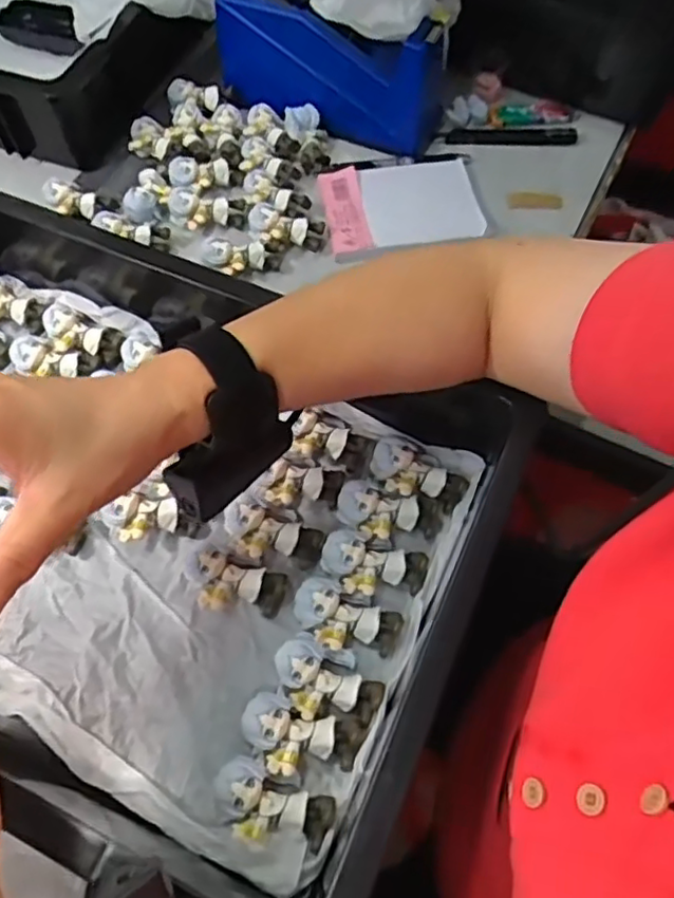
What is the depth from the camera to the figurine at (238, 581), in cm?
40.1
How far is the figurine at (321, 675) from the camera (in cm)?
36.4
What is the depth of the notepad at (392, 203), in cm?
53.3
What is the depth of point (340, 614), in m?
0.371
